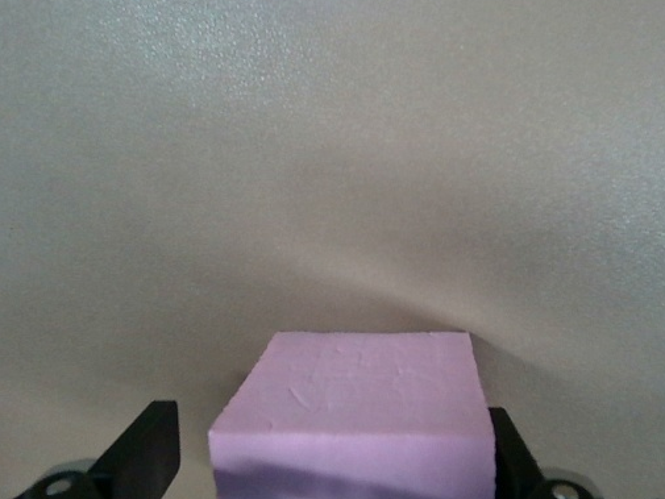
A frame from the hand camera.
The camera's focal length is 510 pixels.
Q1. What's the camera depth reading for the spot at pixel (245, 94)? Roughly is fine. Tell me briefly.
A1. About 16 cm from the camera.

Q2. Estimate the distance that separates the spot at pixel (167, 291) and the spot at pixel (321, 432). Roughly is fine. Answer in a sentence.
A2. They're about 9 cm apart.

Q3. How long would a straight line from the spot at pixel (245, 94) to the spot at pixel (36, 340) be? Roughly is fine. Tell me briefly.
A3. Roughly 12 cm.

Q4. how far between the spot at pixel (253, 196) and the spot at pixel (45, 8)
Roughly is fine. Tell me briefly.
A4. 9 cm or so.

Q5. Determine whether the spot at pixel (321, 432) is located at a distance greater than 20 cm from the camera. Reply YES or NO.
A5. NO

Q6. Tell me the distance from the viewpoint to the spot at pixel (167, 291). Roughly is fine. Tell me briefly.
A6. About 18 cm.

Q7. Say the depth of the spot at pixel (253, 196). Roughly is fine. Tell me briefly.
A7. 16 cm, roughly.

